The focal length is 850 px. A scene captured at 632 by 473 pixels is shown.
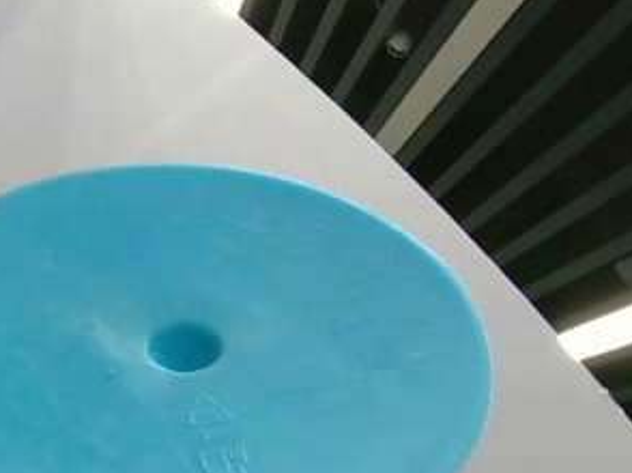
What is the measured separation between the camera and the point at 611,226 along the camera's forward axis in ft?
7.520

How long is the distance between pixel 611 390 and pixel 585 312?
328mm

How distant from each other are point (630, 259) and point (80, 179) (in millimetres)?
2370

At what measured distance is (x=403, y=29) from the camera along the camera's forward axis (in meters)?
2.406

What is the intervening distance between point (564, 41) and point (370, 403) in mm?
2063

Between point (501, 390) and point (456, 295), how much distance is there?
0.636m

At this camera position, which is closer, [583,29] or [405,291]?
[405,291]

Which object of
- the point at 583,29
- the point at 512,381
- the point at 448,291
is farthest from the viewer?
the point at 583,29

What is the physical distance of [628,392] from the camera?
268.1 cm

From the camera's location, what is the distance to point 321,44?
2.637 m

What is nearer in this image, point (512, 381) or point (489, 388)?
point (489, 388)

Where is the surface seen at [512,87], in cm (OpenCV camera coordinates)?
(46.9, -35.7, 221.7)

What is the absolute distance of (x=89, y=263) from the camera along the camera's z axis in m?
0.108

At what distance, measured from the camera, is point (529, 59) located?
2133 millimetres

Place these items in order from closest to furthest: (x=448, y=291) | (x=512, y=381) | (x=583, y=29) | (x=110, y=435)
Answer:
1. (x=110, y=435)
2. (x=448, y=291)
3. (x=512, y=381)
4. (x=583, y=29)

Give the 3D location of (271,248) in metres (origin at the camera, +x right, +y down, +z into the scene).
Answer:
(-0.006, 0.002, 0.115)

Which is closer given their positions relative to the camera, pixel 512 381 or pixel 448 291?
pixel 448 291

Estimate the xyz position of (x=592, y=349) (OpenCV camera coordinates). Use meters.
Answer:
(0.782, 0.331, 2.542)

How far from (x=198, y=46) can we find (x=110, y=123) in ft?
0.356

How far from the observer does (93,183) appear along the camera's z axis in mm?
119

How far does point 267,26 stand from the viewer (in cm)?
285.3

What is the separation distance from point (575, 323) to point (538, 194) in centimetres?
45.0

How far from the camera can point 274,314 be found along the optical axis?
0.348ft
